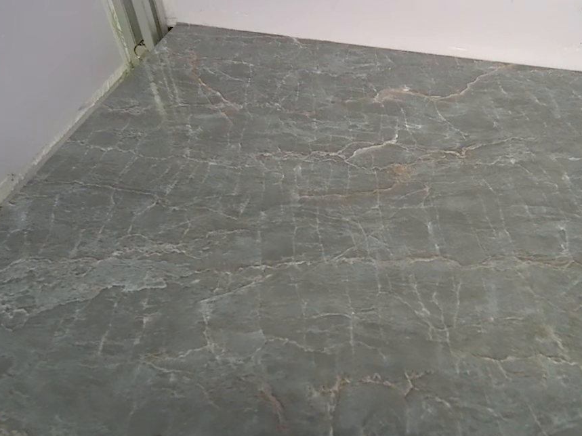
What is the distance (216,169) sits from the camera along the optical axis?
30.5cm

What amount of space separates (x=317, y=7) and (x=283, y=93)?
113 mm

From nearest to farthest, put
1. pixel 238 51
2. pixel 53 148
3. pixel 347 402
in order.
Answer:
pixel 347 402, pixel 53 148, pixel 238 51

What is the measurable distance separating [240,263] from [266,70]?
0.619 ft

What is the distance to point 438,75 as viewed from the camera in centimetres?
36.5

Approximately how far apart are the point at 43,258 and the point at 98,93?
0.169 metres

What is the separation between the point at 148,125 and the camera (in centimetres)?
34.2

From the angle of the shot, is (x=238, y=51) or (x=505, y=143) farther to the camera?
(x=238, y=51)

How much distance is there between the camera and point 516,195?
0.267m

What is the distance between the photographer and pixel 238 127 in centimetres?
33.3

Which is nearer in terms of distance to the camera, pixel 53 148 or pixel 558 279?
pixel 558 279

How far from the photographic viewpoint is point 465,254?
24.1 cm

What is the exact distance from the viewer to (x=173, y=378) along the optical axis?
0.214 metres

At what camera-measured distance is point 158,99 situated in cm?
36.2

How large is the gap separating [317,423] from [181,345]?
72 mm

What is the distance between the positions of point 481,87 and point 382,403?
26.1 centimetres

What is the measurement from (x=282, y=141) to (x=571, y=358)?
21.4 centimetres

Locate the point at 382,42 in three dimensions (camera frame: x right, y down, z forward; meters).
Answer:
(0.086, -0.150, 0.410)

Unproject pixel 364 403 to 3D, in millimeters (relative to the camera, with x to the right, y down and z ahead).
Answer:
(33, 75, 195)

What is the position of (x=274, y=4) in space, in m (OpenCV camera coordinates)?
(-0.011, -0.184, 0.432)

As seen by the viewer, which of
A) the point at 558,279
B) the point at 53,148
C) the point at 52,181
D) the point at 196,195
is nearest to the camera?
the point at 558,279

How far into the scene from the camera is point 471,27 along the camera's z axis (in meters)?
0.387

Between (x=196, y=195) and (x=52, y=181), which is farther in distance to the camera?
(x=52, y=181)
